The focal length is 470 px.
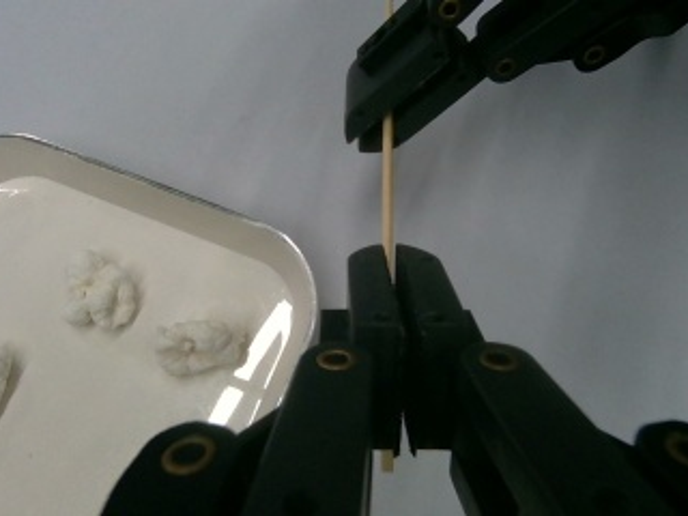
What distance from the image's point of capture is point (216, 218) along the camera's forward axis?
0.159 metres

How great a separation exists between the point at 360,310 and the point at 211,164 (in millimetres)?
125

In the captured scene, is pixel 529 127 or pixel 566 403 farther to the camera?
pixel 529 127

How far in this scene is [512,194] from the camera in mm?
177

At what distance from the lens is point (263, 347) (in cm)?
15.7

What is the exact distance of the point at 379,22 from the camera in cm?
20.6

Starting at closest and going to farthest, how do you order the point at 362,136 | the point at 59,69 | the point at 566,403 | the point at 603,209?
the point at 566,403, the point at 362,136, the point at 603,209, the point at 59,69

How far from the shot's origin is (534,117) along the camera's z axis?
0.188 meters

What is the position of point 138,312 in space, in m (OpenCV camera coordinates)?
(-0.071, 0.019, 0.161)

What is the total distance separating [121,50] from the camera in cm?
20.4

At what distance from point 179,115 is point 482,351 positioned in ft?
0.546

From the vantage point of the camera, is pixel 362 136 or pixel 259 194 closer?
pixel 362 136

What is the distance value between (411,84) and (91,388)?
13.9 centimetres

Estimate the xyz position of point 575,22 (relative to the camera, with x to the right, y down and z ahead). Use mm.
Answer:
(59, -60, 118)

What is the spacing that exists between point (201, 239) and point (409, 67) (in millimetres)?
93

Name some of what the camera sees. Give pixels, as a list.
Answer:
- wooden skewer [385, 194]

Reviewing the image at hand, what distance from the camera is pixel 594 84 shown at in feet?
0.631

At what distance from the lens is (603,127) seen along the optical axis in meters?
0.185
